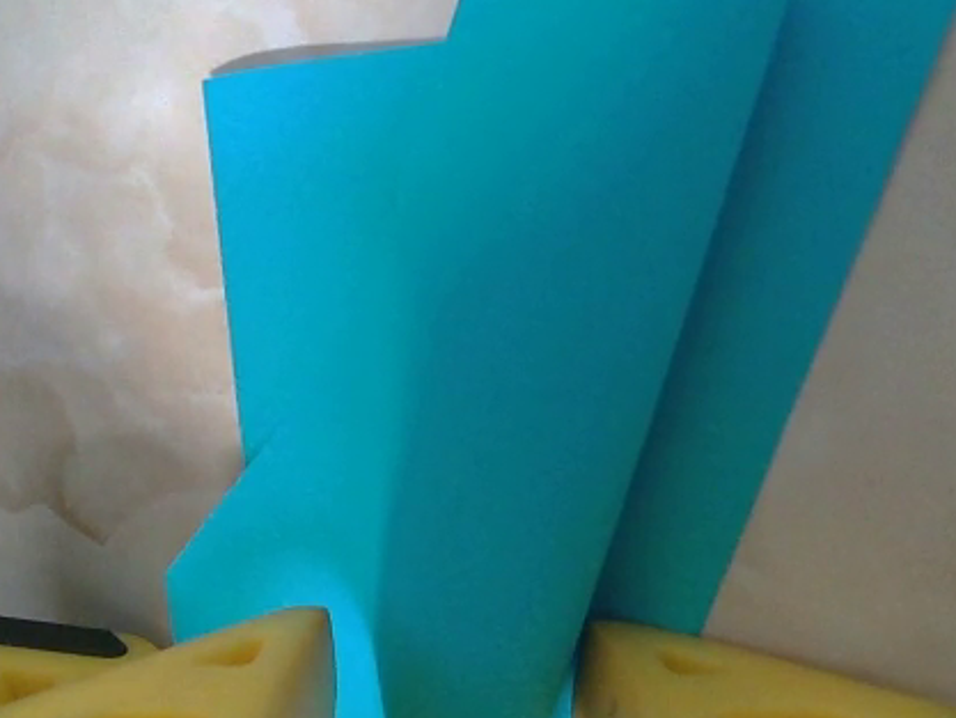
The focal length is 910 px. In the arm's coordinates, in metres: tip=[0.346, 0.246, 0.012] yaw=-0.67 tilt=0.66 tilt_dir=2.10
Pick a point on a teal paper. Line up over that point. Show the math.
Teal paper: pixel (471, 221)
Spot straight below the gripper: (485, 653)
Error right in the image ≈ 0.002 m
Error up in the image ≈ 0.045 m
Image right, in the arm's axes = (cos(yaw), sin(yaw)) = (cos(-0.67), sin(-0.67)) = (0.784, -0.621)
Image up, in the arm's axes = (-sin(yaw), cos(yaw)) = (0.621, 0.784)
Move = error right × image right + error up × image up = 0.002 × (0.784, -0.621) + 0.045 × (0.621, 0.784) = (0.030, 0.034) m
Goal = tip + move = (0.346, 0.246) + (0.030, 0.034) = (0.376, 0.280) m
Distance to move = √(0.030² + 0.034²) = 0.045 m
Lined up already (within 0.02 m)? 0.045 ≥ 0.02, so no
